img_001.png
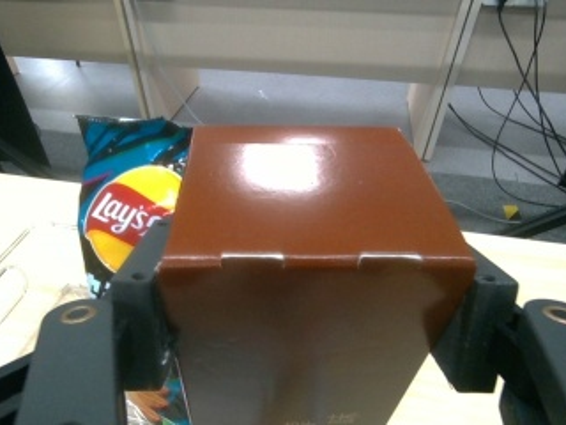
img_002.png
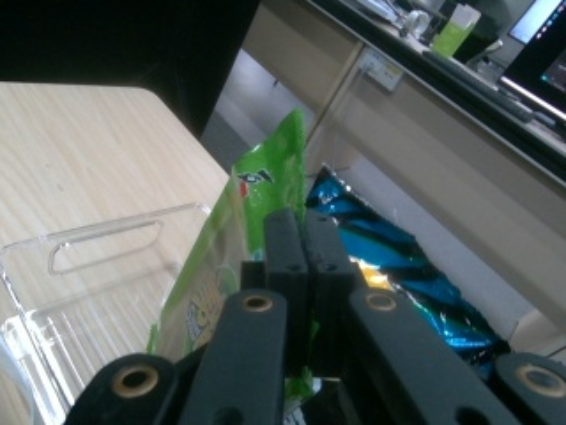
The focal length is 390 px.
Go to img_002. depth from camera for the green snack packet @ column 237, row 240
15 centimeters
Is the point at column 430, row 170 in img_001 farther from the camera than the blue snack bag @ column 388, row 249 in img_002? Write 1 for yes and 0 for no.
1
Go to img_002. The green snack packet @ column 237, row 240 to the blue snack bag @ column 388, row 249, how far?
8 centimeters
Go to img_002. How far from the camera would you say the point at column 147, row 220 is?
28 centimeters
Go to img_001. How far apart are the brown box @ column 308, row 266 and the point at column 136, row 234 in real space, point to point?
13 centimeters
